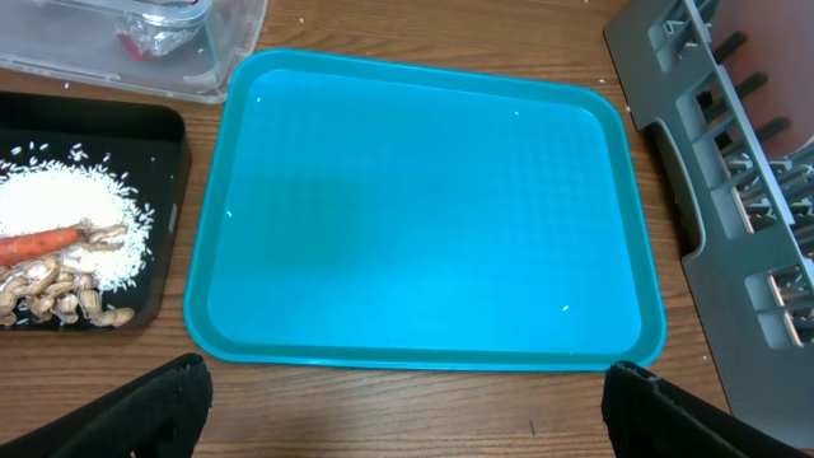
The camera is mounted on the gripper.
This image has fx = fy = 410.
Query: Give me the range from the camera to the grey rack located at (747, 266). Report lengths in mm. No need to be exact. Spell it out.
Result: three hundred fifty-five millimetres
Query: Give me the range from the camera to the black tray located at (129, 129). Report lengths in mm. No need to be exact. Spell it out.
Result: three hundred fifty-seven millimetres
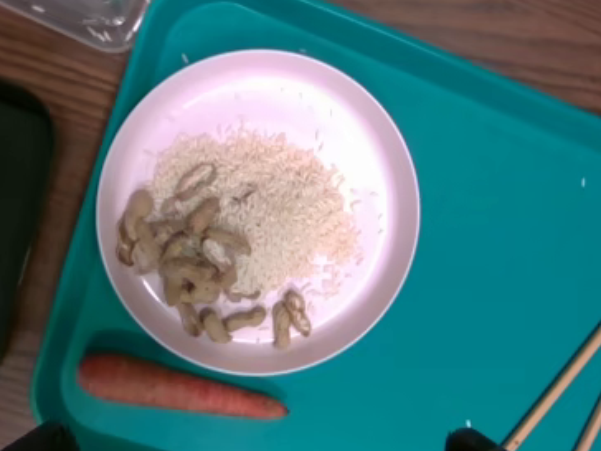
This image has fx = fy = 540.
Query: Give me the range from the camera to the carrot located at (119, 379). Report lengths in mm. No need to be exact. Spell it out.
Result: three hundred six millimetres
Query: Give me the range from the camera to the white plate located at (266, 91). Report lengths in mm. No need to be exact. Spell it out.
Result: three hundred ten millimetres
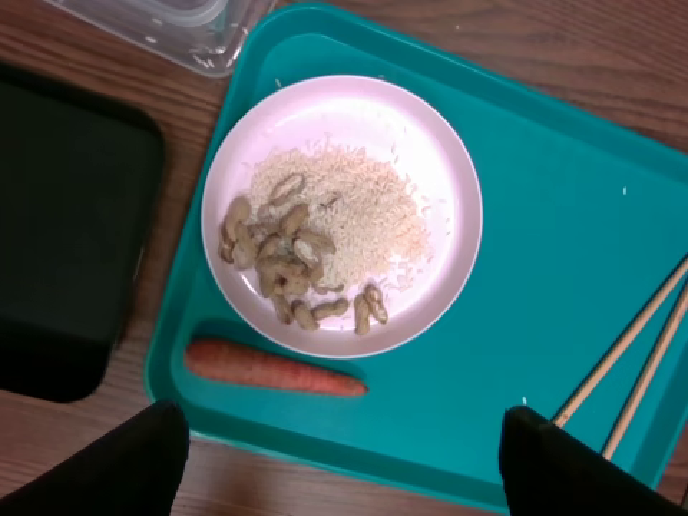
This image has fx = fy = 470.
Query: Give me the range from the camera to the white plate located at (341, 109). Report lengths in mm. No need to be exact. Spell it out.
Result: three hundred eight millimetres
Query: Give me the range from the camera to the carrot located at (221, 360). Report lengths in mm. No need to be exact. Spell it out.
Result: three hundred six millimetres
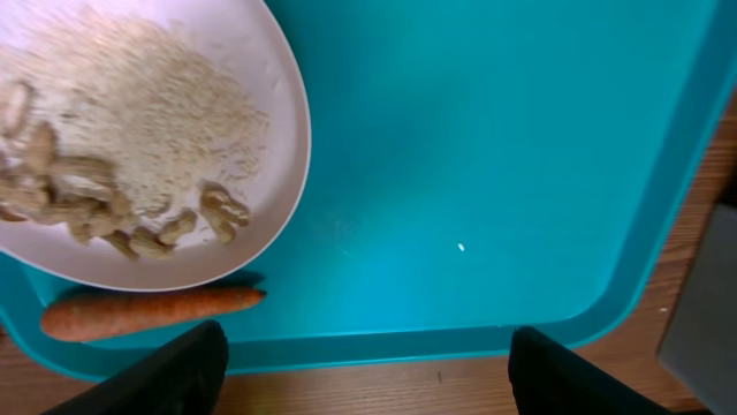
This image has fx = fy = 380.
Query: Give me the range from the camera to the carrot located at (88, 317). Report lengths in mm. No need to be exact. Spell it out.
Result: two hundred fourteen millimetres
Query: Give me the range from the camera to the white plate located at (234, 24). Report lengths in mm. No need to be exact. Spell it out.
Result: one hundred sixty-eight millimetres
